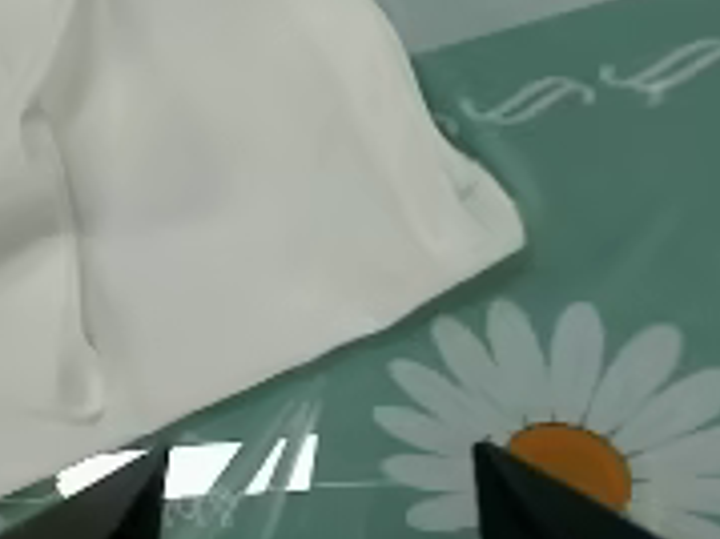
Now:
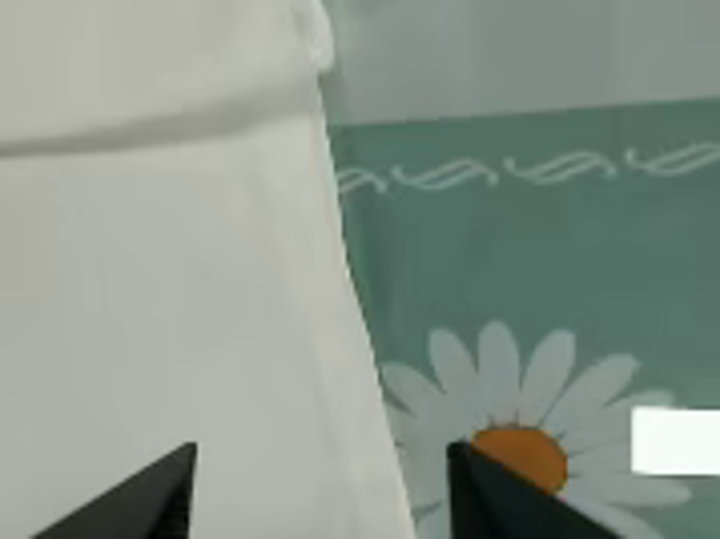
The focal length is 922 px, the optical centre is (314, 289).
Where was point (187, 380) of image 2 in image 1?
[197, 393]
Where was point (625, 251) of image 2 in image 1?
[645, 203]
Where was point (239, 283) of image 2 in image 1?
[223, 285]
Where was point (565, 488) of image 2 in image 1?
[632, 494]
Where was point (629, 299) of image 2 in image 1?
[662, 262]
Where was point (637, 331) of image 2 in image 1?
[680, 301]
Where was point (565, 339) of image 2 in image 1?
[592, 318]
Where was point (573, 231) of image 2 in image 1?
[575, 185]
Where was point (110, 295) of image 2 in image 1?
[105, 310]
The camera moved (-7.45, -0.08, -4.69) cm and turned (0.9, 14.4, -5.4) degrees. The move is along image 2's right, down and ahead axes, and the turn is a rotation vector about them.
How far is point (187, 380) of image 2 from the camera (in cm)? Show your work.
Same point in image 1: (197, 393)
Lens distortion: small
Without the rotation = (197, 393) rotated by (-0.9, -14.4, 5.4) degrees = (-63, 392)
Disparity in x = -63 − 187 = -250 px
Pixels from centre = -63 − 314 = -377 px
Depth = (focal length × move right − pixels from centre × move ahead) / disparity = (922 × (-7.45) − (-377) × (-4.69)) / (-250) = (-6868.9 − 1768.13) / (-250) = -8637.03 / (-250) = 34.5 cm
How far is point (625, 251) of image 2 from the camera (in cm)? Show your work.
Same point in image 1: (645, 203)
Lens distortion: small
Without the rotation = (645, 203) rotated by (-0.9, -14.4, 5.4) degrees = (406, 241)
Disparity in x = 406 − 625 = -219 px
Pixels from centre = 406 − 314 = 92 px
Depth = (focal length × move right − pixels from centre × move ahead) / disparity = (922 × (-7.45) − 92 × (-4.69)) / (-219) = (-6868.9 − (-431.48)) / (-219) = -6437.42 / (-219) = 29.4 cm
